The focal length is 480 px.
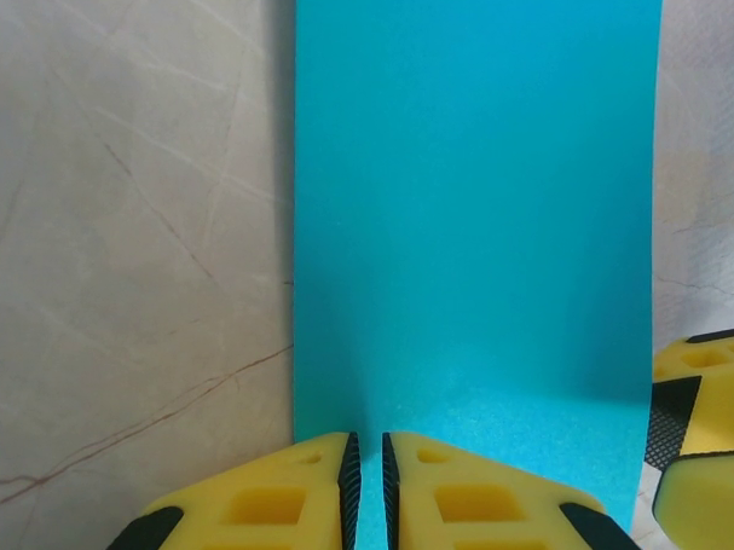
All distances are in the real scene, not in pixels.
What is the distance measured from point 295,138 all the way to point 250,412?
45mm

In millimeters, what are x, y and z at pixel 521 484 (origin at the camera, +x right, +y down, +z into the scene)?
(22, 30, 67)

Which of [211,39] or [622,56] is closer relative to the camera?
[211,39]

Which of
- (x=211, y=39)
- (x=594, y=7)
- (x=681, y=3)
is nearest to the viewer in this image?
(x=211, y=39)

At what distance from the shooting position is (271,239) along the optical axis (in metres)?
0.073

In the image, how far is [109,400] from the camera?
0.212 ft

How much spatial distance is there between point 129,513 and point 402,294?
0.057 m

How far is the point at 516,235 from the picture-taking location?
0.106 metres

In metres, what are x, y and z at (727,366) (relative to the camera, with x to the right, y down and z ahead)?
(0.094, 0.024, 0.122)

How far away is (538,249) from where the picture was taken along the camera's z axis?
11.2 cm

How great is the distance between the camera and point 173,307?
67 millimetres

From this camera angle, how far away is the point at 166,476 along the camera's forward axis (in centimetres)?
7.2

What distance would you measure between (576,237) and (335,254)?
0.071m

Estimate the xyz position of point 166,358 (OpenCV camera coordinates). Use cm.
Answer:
(-2.9, 1.2, 6.8)

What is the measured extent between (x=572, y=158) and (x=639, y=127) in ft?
0.104

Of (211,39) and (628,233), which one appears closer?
(211,39)

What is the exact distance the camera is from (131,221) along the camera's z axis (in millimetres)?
61

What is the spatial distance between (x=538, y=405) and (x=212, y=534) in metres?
0.093

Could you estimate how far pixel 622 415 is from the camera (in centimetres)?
13.4

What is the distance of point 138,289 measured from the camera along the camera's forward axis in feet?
0.209

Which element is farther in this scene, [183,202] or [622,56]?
[622,56]

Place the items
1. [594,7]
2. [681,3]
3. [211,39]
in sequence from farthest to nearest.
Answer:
[681,3], [594,7], [211,39]

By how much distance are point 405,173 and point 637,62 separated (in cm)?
7.9
